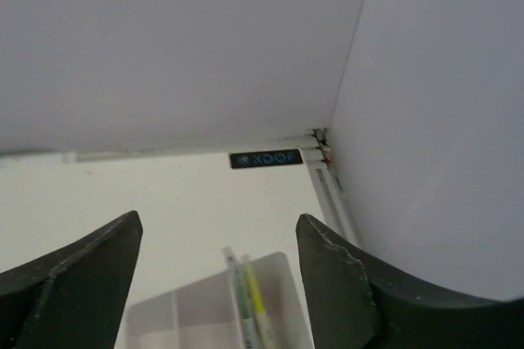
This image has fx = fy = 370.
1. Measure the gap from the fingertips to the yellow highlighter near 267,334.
8.2 inches
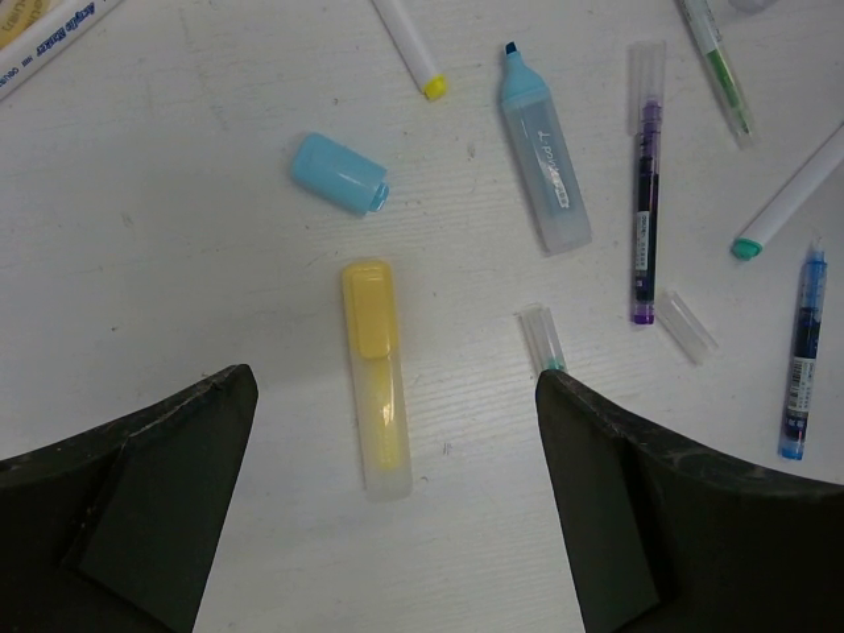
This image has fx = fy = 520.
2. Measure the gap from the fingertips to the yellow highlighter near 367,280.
4.0 inches
